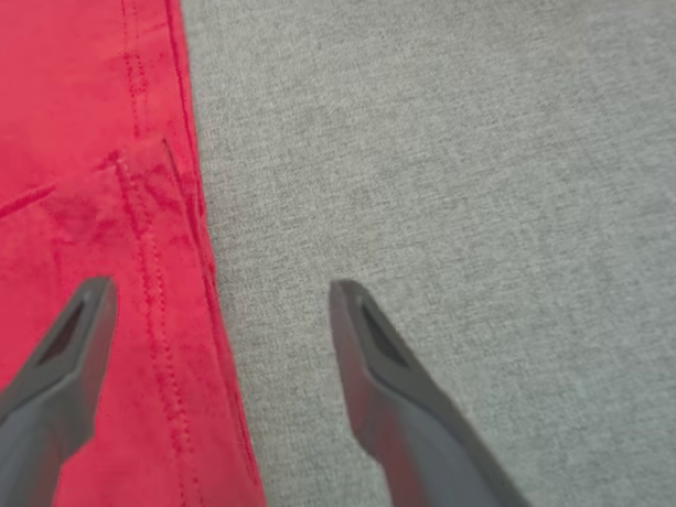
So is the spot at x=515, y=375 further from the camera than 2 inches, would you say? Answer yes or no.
yes
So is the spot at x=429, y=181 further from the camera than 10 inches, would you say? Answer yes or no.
no
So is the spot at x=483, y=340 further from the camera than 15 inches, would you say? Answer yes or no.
no
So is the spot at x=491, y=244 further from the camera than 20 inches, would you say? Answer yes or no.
no
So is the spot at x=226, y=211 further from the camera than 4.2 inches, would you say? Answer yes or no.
yes
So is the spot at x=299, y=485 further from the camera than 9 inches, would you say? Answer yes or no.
no
